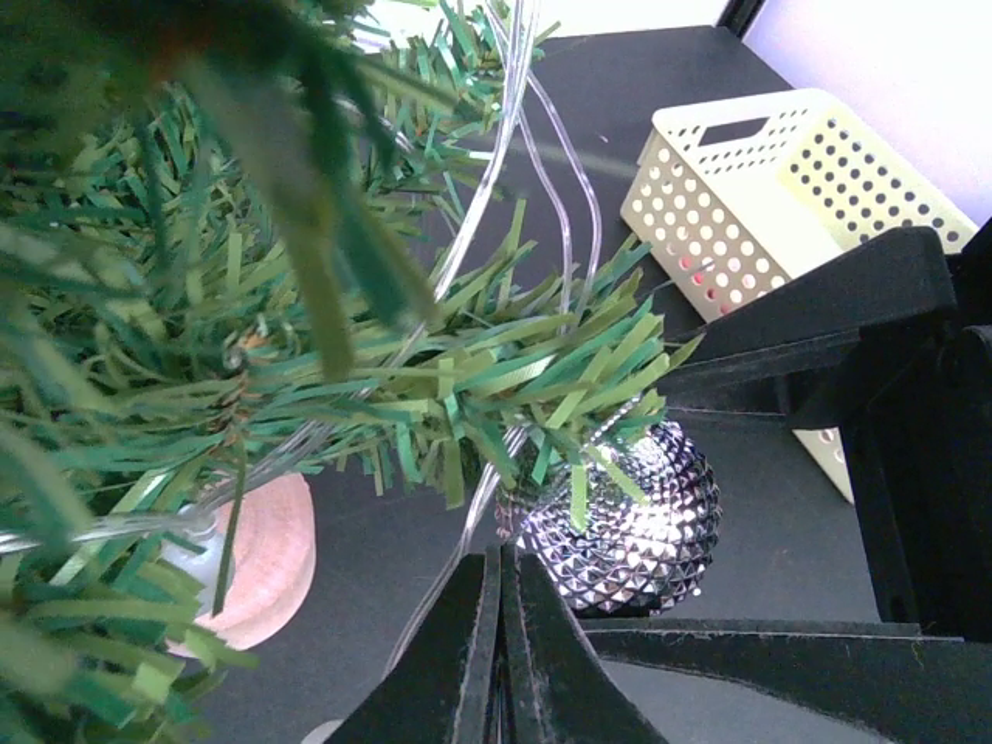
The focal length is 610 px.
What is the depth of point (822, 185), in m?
0.526
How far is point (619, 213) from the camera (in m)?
0.480
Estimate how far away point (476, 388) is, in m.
0.105
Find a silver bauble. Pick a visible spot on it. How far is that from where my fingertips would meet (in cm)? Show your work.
Where the fingertips would meet: at (502, 586), depth ≈ 9.6 cm
Silver bauble: at (642, 557), depth ≈ 11.8 cm
Ahead = object depth - fingertip depth = 11.8 - 9.6 = 2.2 cm
Right of the fingertips ≈ 2.7 cm
Down from the fingertips ≈ 0.2 cm
Total distance = sqrt(ahead^2 + right^2 + down^2) = sqrt(2.2^2 + 2.7^2 + 0.2^2) = 3.5 cm
